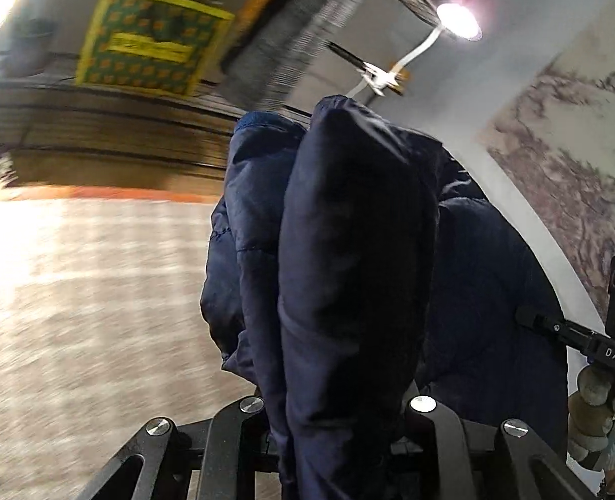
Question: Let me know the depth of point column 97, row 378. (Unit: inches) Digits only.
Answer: 8.2

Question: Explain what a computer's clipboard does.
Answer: It temporarily holds copied or cut data so that it can be pasted somewhere else.

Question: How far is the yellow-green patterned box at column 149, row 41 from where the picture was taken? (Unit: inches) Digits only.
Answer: 20.9

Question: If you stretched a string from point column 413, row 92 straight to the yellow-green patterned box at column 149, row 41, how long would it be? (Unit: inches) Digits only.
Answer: 48.7

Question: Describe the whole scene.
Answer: A bunched-up piece of dark navy fabric rises between black gripper parts in the foreground, with a blurry beige checked surface to the left. A green and yellow patterned item sits near the top left, and a lit lamp shines at the top right. Another black mechanical part reaches in from the right edge, in front of a grey wall with a marbled-looking area.

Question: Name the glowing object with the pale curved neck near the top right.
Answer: A lamp

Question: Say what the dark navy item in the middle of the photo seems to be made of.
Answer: It seems to be made of a soft, smooth woven fabric, possibly nylon or polyester.

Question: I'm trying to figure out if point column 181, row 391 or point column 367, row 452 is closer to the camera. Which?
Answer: point column 367, row 452

